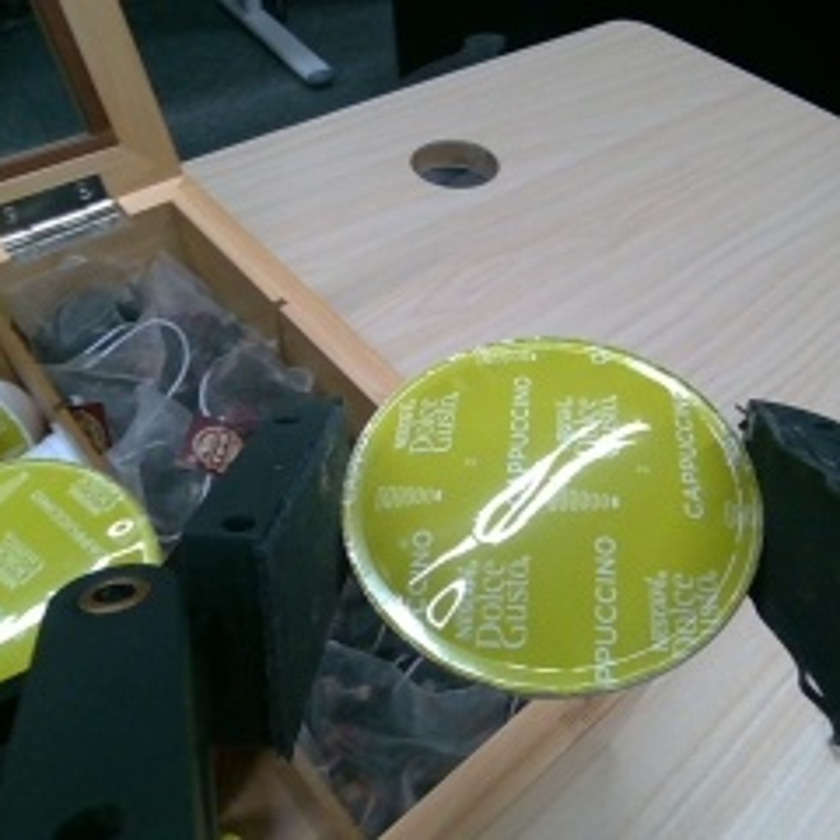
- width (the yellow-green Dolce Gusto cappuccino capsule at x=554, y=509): 0.045m
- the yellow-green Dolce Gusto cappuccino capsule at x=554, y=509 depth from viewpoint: 0.082m
